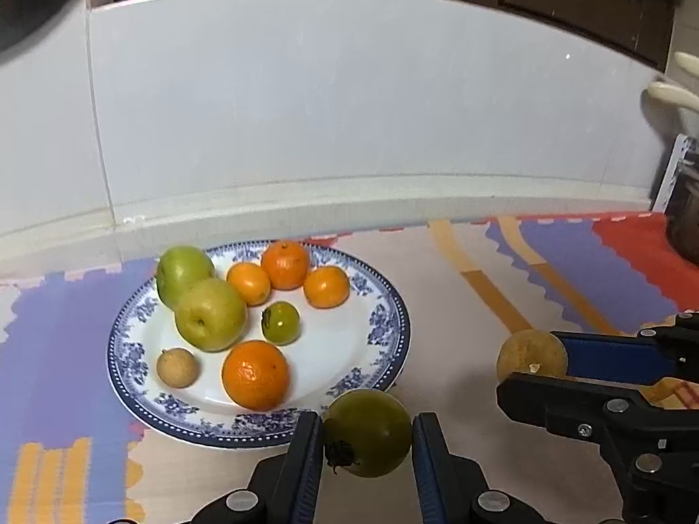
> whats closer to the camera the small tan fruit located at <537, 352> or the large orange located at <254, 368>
small tan fruit
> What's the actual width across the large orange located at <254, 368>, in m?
0.038
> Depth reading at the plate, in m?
0.283
